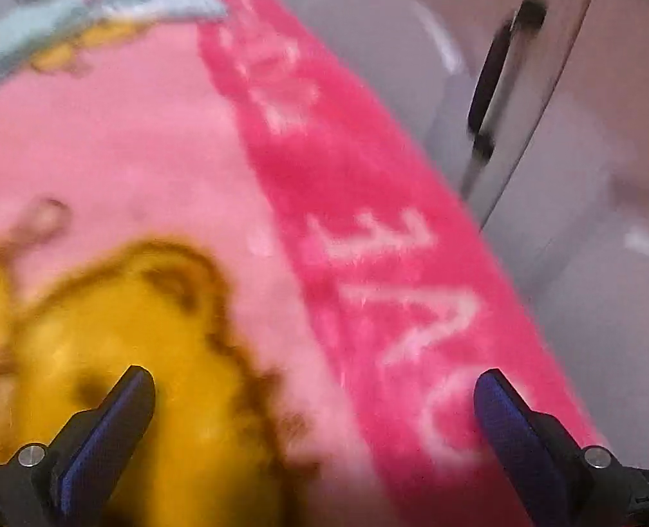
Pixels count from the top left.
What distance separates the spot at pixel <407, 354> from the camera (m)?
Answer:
The camera is 0.131 m from the spot at pixel <407, 354>.
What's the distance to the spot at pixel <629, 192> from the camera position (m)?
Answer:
That's 0.157 m.
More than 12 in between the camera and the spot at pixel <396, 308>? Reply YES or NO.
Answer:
NO
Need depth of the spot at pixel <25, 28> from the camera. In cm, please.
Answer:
Roughly 24.8 cm.
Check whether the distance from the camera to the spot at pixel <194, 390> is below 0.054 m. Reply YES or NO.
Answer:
NO
